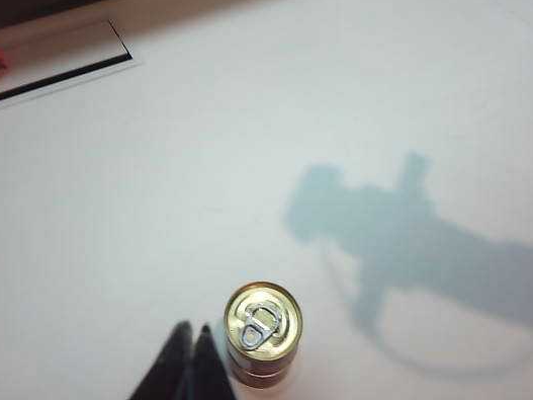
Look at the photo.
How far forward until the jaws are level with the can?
~161 mm
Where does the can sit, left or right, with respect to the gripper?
right
